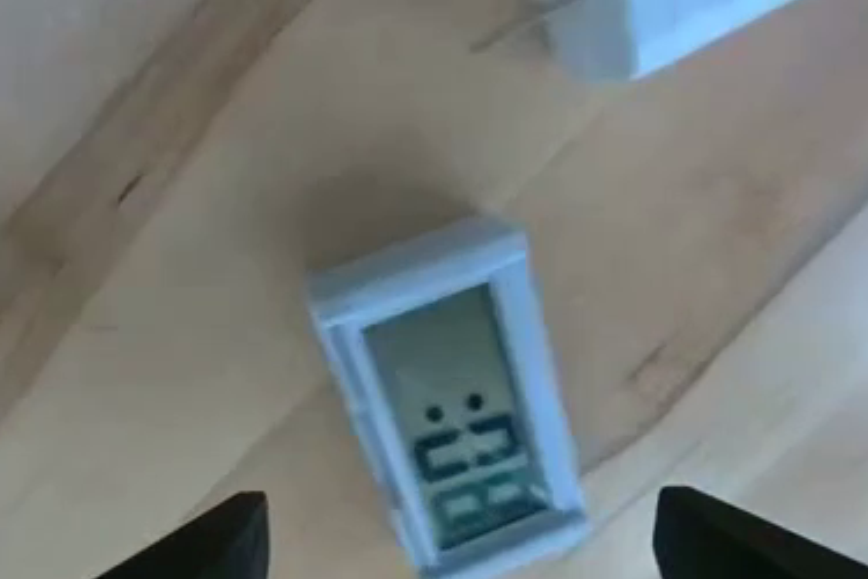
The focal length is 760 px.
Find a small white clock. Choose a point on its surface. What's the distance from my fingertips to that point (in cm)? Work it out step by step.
Where the fingertips would meet: pixel (483, 532), depth ≈ 10.9 cm
Small white clock: pixel (450, 408), depth ≈ 12.8 cm
Forward = object depth − fingertip depth = 12.8 − 10.9 = 1.9 cm
Right of the fingertips ≈ -0.4 cm
Down from the fingertips ≈ -1.8 cm
Total distance = √(forward² + right² + down²) = √(1.9² + (-0.4)² + (-1.8)²) = 2.6 cm
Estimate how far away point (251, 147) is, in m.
0.12
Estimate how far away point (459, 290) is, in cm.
11.9
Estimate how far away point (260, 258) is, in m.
0.12
